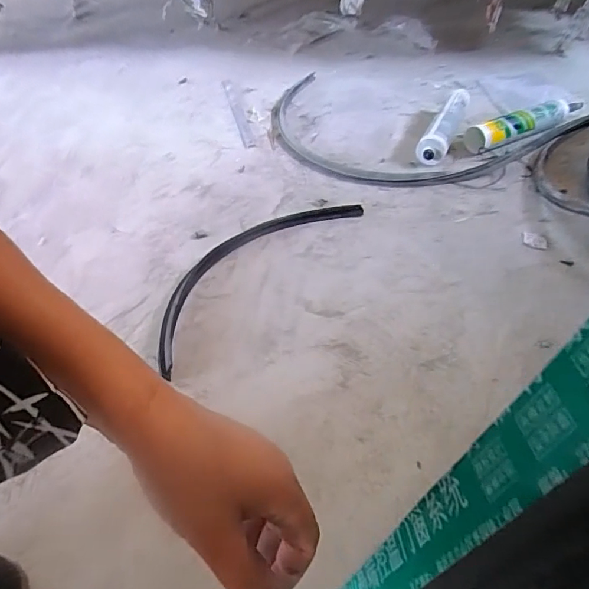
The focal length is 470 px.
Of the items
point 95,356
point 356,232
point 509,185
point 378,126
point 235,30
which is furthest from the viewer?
point 235,30

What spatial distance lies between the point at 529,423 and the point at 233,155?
810mm

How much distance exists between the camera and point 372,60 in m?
1.21

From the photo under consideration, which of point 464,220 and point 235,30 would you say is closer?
point 464,220

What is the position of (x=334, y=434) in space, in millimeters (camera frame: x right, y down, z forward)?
(41, 141, 471)

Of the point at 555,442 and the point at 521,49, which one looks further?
the point at 521,49

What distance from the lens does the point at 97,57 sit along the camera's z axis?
1.28 m

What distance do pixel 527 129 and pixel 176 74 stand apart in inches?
32.96

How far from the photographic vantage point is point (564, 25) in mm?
1211

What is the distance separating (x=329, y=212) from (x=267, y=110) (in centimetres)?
39.4

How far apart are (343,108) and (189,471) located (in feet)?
3.05

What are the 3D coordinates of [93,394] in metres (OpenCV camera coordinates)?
(-0.098, 0.049, 0.228)

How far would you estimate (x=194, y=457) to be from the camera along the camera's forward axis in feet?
0.76

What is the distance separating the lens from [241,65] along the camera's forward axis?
1.23 metres

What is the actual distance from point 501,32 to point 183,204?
3.829 feet

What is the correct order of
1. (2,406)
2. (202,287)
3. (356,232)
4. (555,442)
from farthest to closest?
(356,232), (202,287), (2,406), (555,442)

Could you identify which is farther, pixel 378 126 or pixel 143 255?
pixel 378 126

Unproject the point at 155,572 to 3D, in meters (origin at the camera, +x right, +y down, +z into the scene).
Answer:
(-0.114, 0.229, 0.386)

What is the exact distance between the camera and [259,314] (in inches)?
23.22

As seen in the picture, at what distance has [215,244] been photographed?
26.72 inches

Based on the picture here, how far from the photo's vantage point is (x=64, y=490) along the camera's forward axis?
0.44m

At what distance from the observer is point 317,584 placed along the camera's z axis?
0.38 metres

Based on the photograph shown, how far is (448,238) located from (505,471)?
1.939 feet
